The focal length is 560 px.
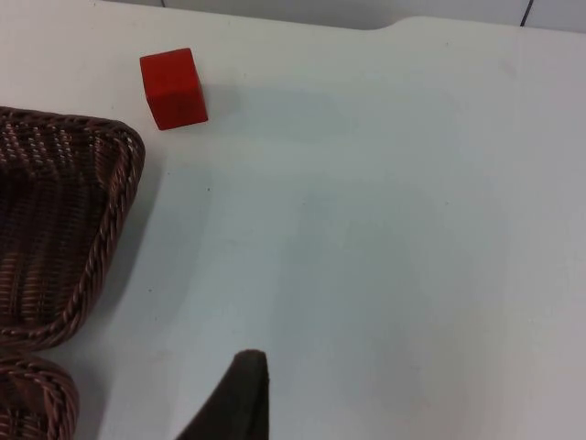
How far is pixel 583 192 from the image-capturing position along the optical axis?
49.4 centimetres

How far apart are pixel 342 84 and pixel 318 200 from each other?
13.7 cm

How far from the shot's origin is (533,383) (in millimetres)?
420

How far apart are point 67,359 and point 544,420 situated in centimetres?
36.4

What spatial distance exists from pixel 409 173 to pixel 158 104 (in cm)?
23.7

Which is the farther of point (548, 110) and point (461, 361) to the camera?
point (548, 110)

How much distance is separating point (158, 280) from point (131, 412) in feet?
0.353

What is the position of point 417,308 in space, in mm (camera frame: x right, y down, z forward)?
(101, 59, 451)

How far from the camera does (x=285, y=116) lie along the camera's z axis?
54.7cm

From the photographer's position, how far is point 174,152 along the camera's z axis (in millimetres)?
533

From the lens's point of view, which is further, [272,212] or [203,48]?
[203,48]

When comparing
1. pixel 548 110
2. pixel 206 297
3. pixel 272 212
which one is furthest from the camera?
pixel 548 110

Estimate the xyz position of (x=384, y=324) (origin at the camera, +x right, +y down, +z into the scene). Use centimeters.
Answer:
(7.4, 7.0, 44.6)

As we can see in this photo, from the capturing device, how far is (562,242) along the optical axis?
472mm

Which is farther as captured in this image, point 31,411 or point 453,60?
point 453,60

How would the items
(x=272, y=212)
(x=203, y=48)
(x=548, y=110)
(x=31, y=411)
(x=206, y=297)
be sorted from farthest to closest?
(x=203, y=48) > (x=548, y=110) > (x=272, y=212) > (x=206, y=297) > (x=31, y=411)

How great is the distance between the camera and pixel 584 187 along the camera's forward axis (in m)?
0.496

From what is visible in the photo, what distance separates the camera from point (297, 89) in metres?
0.562

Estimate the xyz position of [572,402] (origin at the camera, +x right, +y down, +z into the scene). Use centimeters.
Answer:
(20.6, 12.2, 41.2)

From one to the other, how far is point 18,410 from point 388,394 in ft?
0.896

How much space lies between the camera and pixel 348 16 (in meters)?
0.622

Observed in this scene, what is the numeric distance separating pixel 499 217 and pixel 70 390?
0.364 meters

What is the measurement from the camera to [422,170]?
20.15 inches
